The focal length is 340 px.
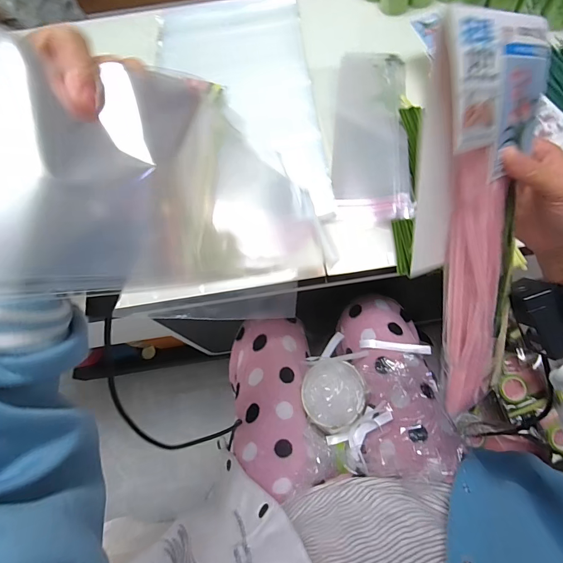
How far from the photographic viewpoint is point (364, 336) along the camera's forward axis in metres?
0.570

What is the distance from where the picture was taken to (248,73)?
2.172 feet

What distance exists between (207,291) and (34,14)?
4.722 ft

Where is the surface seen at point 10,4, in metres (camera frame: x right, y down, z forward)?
(-0.903, -0.939, 1.169)

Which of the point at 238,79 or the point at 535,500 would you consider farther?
the point at 238,79

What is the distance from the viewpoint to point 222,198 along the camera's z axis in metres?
0.507

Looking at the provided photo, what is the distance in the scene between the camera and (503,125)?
8.22 inches

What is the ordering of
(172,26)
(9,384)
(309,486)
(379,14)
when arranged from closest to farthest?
1. (9,384)
2. (309,486)
3. (379,14)
4. (172,26)

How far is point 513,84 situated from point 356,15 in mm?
700

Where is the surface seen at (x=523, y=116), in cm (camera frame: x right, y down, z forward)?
(17.2, -11.7, 21.8)

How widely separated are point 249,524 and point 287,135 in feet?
1.856

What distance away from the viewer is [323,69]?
0.656 metres

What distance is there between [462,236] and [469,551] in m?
0.284

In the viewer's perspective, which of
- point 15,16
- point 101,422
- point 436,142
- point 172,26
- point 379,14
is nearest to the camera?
point 436,142

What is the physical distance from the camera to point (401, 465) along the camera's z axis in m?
0.487

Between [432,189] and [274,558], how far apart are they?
13.39 inches

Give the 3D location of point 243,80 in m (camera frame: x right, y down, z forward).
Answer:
(-0.072, -0.395, 0.649)

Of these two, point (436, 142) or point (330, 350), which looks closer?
point (436, 142)

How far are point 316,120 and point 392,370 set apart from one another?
1.494ft

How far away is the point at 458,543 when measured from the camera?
32.7cm

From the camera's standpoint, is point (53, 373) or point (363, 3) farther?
point (363, 3)

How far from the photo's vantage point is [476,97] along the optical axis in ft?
0.602

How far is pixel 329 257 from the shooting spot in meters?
0.500
